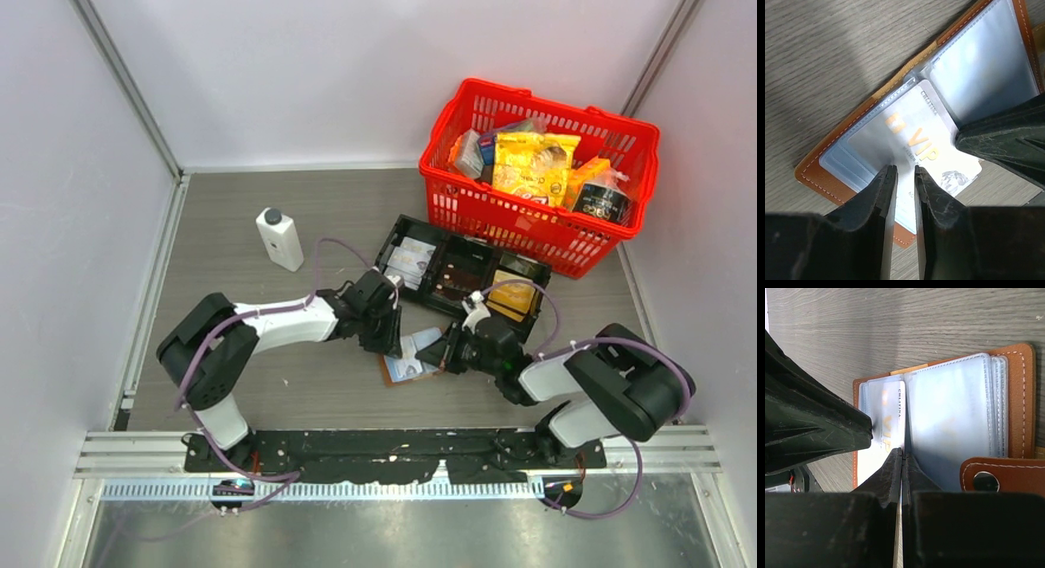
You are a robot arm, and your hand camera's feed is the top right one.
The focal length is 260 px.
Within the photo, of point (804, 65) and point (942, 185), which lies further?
point (942, 185)

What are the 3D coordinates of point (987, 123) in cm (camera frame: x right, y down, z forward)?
(4.9, -1.0, 14.9)

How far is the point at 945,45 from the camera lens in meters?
0.131

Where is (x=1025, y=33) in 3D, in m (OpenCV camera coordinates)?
(0.072, -0.064, 0.149)

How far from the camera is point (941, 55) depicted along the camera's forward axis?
13.1 centimetres

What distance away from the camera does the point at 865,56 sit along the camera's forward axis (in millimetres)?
122

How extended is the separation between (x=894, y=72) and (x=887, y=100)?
0.015m

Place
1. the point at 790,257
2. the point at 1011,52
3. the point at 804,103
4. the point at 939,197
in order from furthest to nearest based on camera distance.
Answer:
the point at 1011,52 > the point at 804,103 > the point at 939,197 > the point at 790,257

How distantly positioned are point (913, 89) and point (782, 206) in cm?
9.5

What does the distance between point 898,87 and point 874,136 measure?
0.029 m

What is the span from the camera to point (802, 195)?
141 mm

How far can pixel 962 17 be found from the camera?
0.132 metres

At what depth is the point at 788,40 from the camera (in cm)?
10.5

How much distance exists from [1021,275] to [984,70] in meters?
0.133

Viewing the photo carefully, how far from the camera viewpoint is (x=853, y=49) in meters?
0.118

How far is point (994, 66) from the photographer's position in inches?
5.80

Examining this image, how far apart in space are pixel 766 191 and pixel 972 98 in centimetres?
12.4

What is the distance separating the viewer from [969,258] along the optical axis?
0.034 m

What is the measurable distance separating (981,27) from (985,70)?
2.4 centimetres

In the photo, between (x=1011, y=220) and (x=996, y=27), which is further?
(x=996, y=27)

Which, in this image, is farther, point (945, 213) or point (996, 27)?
point (996, 27)

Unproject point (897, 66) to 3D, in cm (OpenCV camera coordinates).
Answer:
(-0.4, -3.8, 13.1)

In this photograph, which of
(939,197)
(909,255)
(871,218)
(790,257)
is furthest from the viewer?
(909,255)
